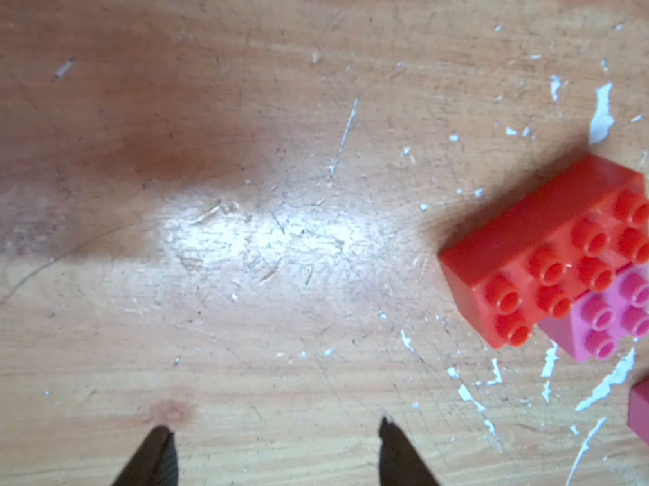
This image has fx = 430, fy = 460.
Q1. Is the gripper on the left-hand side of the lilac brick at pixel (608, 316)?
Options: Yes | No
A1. Yes

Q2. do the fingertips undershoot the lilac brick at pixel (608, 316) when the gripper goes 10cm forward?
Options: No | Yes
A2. No

